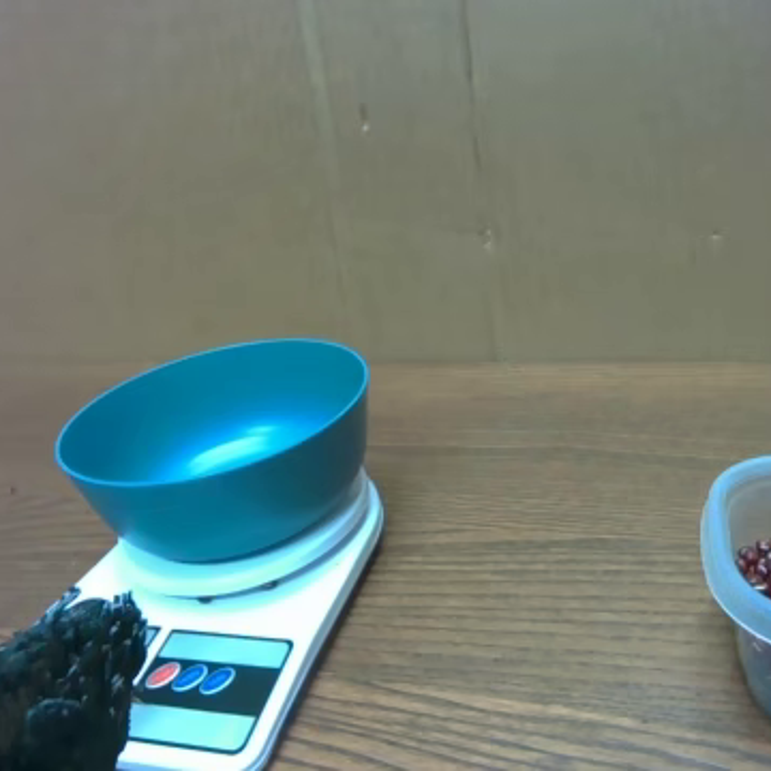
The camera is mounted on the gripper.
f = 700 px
The blue bowl — how wide is it in reality?
Answer: around 0.137 meters
how far apart the blue bowl at pixel [213, 450] and the white scale at pixel [240, 617]
Answer: around 0.142 meters
How much distance separates the camera from the white scale?
Answer: around 0.339 meters
please estimate depth for the blue bowl
Answer: around 0.449 meters
